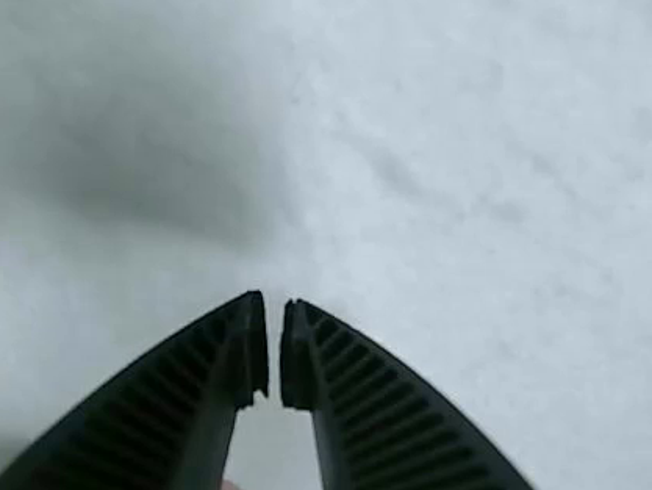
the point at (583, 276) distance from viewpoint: 140 millimetres
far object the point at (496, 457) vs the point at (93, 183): the point at (93, 183)
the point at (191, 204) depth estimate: 136 millimetres
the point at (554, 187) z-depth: 130 millimetres
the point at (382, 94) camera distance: 122 millimetres
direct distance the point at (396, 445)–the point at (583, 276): 65 millimetres
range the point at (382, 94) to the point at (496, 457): 63 millimetres
